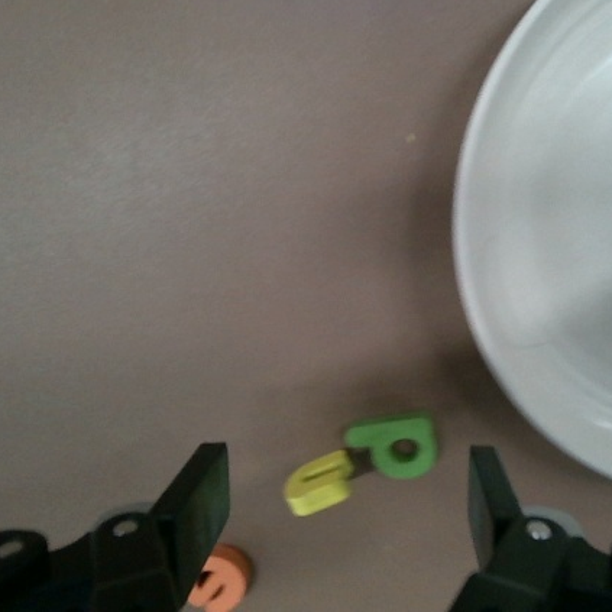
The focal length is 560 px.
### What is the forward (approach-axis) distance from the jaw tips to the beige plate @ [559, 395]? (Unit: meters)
0.032 m along the approach axis.

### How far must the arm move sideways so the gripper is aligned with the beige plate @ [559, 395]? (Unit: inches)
Around 2.8 in right.

